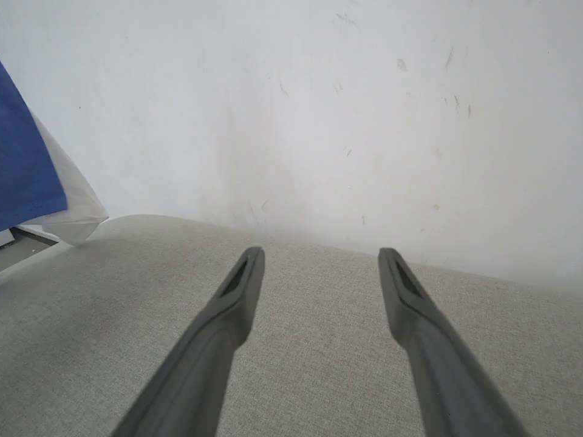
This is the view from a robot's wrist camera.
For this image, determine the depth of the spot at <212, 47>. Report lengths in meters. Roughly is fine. 0.57
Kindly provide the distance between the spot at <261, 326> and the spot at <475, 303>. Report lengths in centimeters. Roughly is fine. 23
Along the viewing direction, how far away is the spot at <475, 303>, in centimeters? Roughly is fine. 30
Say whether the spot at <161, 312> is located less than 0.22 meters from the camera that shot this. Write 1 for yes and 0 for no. 0
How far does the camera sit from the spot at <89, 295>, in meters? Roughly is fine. 0.40
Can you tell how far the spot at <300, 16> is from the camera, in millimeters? 466
